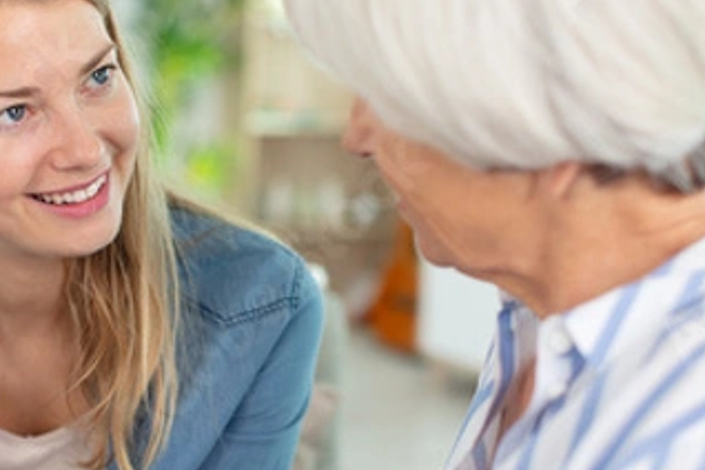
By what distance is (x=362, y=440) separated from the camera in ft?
14.3

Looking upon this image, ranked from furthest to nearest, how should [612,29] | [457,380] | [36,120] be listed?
[457,380], [36,120], [612,29]

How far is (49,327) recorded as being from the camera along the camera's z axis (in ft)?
4.93

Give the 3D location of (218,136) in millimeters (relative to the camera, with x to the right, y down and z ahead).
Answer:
(-619, -454, 6540)

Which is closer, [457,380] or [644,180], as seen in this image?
[644,180]

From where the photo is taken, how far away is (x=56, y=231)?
135 centimetres

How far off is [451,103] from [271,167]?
574 cm

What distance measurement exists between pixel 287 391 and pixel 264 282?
0.12 metres

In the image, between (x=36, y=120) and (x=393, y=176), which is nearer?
(x=393, y=176)

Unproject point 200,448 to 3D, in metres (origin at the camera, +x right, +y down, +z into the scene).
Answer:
(-0.15, 0.22, 1.42)

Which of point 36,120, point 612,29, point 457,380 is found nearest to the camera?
point 612,29

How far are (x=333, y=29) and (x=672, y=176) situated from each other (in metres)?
0.22

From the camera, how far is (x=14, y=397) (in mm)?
1459

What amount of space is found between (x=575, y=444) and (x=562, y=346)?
6 centimetres

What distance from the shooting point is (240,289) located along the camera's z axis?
4.72 feet

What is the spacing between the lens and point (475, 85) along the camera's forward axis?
30.7 inches

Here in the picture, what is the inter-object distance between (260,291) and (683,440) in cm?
74

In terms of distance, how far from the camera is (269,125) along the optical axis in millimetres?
6182

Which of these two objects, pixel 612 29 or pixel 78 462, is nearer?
pixel 612 29

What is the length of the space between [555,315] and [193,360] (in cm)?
65

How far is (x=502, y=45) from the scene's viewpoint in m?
0.78

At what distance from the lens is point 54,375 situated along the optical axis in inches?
58.1

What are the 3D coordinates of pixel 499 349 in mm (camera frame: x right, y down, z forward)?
(109, 84, 1047)
